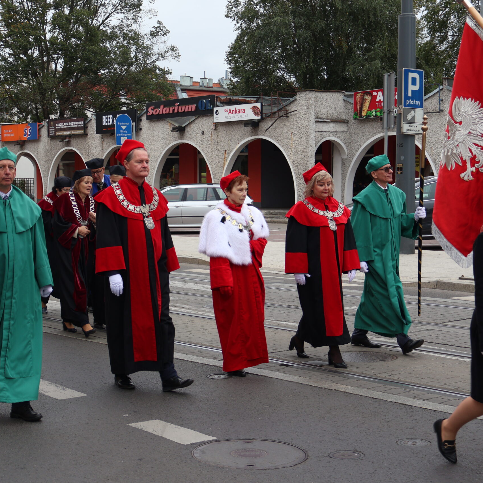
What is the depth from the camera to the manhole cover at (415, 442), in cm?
485.2
